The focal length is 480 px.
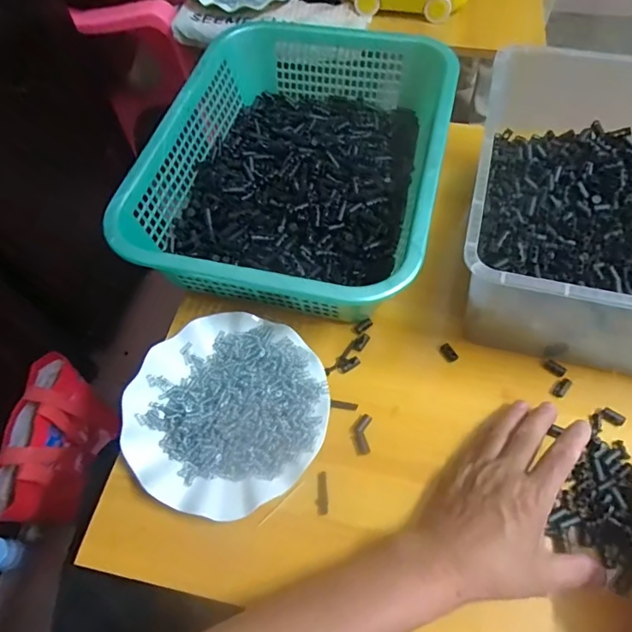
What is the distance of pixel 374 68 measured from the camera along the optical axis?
617 mm

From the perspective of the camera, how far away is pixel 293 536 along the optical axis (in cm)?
39.9

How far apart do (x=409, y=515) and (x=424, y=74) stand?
1.665 ft

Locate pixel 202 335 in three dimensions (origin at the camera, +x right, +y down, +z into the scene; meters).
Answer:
(-0.113, 0.019, 0.475)

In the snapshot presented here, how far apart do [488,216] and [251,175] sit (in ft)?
0.85

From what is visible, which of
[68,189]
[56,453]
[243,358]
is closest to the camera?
[243,358]

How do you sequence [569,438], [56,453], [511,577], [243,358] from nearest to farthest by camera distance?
[511,577], [569,438], [243,358], [56,453]

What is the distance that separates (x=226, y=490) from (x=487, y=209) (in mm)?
350

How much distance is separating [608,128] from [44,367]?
2.831ft

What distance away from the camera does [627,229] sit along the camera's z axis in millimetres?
477

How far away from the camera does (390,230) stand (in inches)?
19.29

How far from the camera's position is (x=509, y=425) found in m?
0.41

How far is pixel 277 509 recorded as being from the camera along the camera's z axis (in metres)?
0.41

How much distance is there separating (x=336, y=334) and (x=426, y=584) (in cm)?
23.8

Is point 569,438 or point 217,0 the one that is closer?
point 569,438

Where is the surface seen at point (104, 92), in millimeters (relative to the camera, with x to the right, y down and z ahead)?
(-405, -429, 917)

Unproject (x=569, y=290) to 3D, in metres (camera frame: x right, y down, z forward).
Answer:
(0.180, -0.018, 0.339)

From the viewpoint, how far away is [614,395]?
0.45 m

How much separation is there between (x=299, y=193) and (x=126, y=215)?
17.5 cm

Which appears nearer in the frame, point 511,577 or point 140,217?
point 511,577

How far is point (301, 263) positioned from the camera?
0.47m

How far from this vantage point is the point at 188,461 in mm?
417

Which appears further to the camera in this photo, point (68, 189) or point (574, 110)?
point (68, 189)
